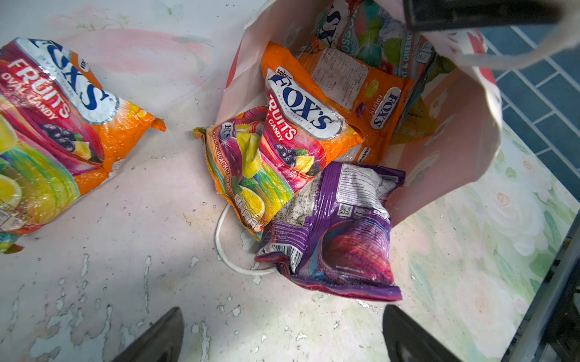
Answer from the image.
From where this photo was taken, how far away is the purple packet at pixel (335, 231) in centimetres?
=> 17.3 centimetres, roughly.
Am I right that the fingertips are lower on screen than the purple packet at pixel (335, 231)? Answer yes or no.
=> Yes.
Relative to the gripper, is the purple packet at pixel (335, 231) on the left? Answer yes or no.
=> no
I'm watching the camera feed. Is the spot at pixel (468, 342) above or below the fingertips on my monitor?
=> In the picture, the spot at pixel (468, 342) is below the fingertips.
